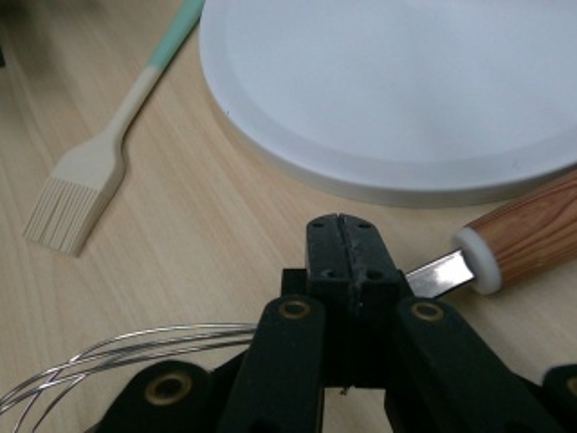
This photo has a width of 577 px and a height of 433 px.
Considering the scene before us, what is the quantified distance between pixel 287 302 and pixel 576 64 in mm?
140

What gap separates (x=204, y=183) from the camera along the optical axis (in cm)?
16.5

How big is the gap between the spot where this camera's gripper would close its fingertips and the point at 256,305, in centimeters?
4.3

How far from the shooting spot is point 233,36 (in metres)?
0.183

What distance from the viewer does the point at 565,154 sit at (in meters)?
0.124

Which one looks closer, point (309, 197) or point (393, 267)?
point (393, 267)

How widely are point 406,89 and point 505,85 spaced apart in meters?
0.035

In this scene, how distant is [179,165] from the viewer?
0.172 meters

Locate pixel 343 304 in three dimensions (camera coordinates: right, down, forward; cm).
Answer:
(1.1, 1.7, 7.5)

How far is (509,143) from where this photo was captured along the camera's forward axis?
0.428 feet

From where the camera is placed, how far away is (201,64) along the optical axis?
0.195 m

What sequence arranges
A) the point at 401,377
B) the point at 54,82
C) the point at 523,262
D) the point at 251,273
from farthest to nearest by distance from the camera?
the point at 54,82 → the point at 251,273 → the point at 523,262 → the point at 401,377

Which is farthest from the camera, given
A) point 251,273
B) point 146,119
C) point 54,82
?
point 54,82

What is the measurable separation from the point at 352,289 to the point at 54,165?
174 mm

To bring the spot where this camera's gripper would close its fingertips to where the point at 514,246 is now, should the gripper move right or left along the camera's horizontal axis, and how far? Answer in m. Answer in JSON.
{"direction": "right", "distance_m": 0.053}

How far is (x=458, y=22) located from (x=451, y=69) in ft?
0.081

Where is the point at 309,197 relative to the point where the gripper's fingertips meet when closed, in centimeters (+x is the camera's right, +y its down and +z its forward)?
(-0.4, -1.4, 3.9)

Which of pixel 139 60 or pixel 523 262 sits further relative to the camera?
pixel 139 60

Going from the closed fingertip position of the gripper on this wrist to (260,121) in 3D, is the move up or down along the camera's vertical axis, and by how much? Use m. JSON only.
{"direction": "up", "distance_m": 0.045}

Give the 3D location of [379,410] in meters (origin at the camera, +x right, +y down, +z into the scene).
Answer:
(0.027, 0.056, 0.113)

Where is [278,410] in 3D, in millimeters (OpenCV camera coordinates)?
(-1, 24, 49)

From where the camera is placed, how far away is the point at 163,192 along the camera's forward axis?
16.8 centimetres

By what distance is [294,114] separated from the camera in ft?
0.514

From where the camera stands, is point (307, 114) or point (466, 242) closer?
point (466, 242)

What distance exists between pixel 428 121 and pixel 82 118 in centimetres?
16.6

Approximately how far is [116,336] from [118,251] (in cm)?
3.4

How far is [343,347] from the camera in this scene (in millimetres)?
75
